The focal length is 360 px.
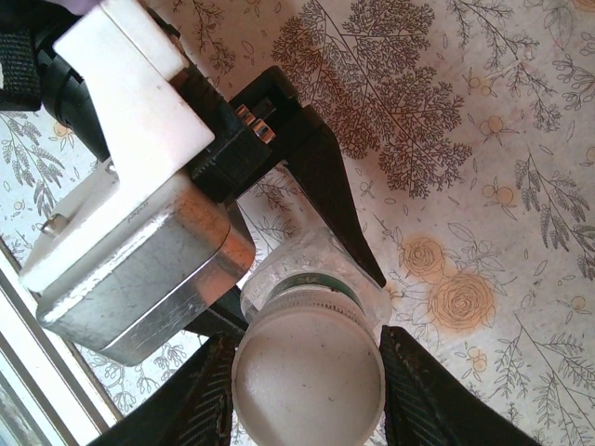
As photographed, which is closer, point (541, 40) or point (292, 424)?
point (292, 424)

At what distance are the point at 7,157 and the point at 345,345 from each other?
29.9 centimetres

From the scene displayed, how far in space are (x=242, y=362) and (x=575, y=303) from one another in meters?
0.254

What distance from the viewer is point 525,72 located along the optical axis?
231 mm

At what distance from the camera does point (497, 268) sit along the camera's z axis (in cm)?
24.5

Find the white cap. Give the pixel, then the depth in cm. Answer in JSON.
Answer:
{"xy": [309, 390], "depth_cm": 8.8}

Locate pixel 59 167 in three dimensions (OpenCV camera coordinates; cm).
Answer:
(-17.5, -4.3, 26.3)

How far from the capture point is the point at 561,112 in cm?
23.2

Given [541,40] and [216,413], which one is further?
[541,40]

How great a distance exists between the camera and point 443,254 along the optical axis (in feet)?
0.809

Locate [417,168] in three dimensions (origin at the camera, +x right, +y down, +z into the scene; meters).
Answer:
(0.080, -0.039, 0.243)

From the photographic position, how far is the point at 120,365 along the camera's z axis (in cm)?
27.3

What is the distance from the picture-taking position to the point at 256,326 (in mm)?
90

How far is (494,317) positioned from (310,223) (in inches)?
5.59

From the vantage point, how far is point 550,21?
0.227 m

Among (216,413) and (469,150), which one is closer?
(216,413)

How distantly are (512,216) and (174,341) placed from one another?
255mm

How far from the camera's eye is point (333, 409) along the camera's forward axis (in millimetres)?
87
